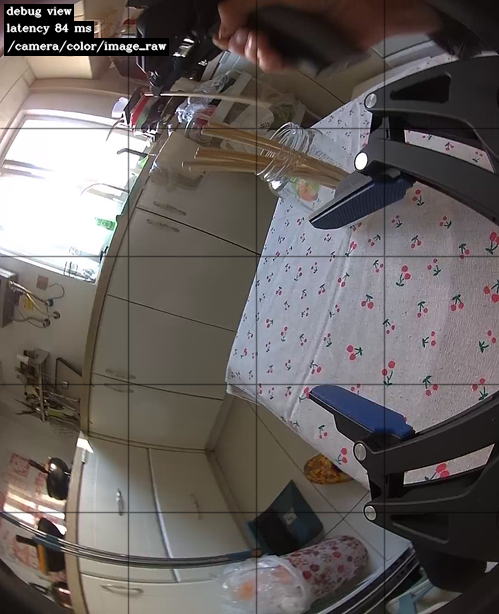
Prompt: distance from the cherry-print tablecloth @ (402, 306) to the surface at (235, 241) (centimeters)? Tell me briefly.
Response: Somewhere around 91.2 centimetres.

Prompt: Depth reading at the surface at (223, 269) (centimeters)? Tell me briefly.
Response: About 101.1 centimetres from the camera.

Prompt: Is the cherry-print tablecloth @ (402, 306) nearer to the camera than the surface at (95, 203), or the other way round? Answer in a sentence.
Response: I'd say the cherry-print tablecloth @ (402, 306).

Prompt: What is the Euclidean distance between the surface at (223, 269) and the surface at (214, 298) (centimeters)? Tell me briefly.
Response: ~13.3 centimetres

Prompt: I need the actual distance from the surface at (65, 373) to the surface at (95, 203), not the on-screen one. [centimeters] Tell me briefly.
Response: ~113.6 centimetres

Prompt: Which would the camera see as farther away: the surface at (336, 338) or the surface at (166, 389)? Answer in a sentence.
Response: The surface at (166, 389) is farther.

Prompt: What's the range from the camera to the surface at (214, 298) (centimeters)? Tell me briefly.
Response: Roughly 102.6 centimetres from the viewpoint.

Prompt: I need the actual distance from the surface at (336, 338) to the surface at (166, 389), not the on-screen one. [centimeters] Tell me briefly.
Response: Roughly 100.0 centimetres in a straight line.

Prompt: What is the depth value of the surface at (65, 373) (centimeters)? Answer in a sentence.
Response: I'd say 116.8 centimetres.

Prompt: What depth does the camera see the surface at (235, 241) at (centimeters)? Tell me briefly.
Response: Maybe 100.6 centimetres.

